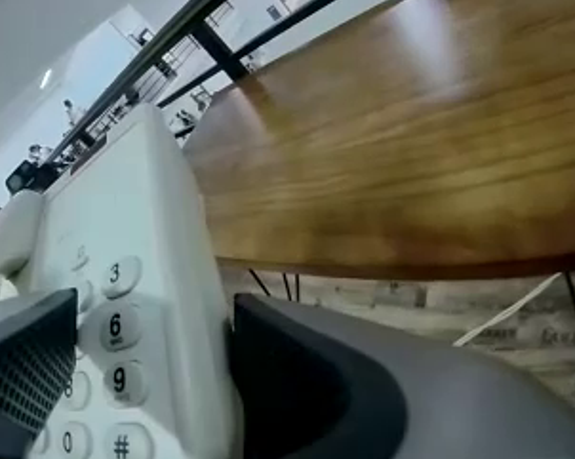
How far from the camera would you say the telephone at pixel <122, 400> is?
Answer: approximately 3.2 inches
